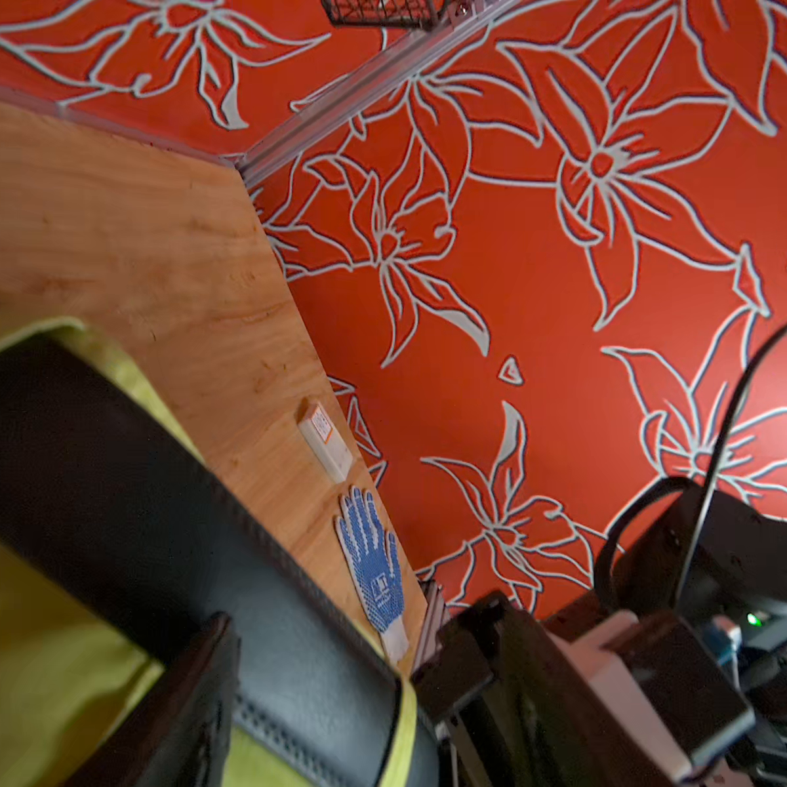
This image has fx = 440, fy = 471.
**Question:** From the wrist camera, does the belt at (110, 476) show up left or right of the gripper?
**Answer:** left

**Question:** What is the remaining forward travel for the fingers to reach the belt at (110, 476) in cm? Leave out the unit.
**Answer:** 1.4

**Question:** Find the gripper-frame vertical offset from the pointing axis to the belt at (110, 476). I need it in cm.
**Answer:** 2.8 up

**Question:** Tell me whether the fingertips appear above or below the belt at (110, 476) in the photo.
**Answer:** below

